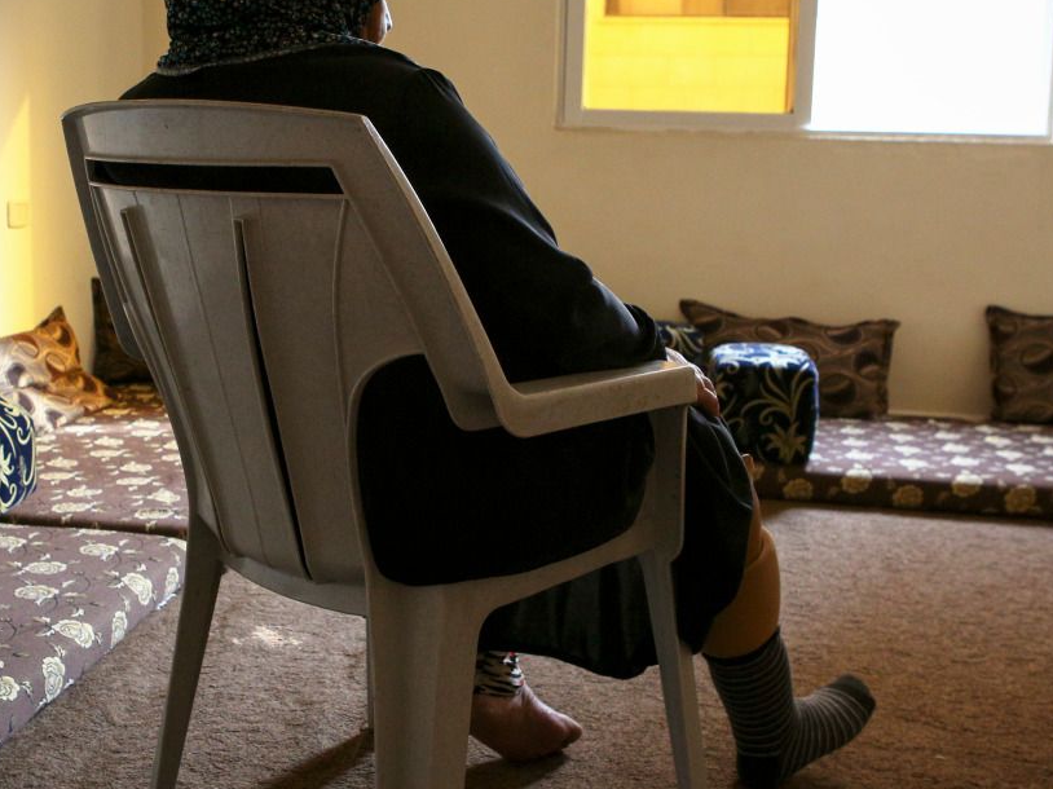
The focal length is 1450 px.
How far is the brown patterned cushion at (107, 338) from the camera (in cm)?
456.2
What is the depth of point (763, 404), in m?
3.699
